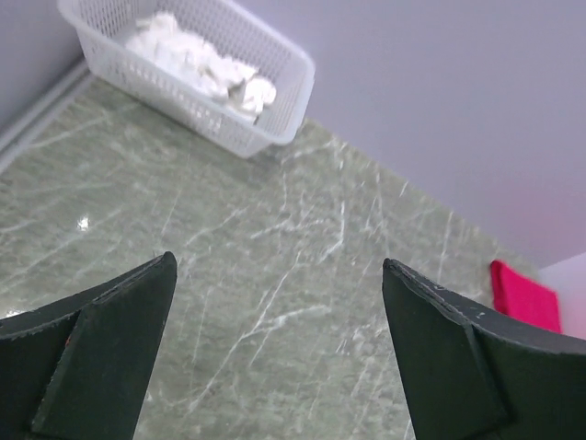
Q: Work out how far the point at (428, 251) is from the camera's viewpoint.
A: Maybe 76.5 cm.
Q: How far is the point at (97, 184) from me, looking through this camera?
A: Around 46.6 cm.
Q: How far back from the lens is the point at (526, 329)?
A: Close to 8.0 cm.
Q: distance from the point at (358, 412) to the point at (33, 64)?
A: It comes to 64.3 cm.
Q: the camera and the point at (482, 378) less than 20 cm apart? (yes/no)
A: yes
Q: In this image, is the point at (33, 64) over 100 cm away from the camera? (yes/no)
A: no
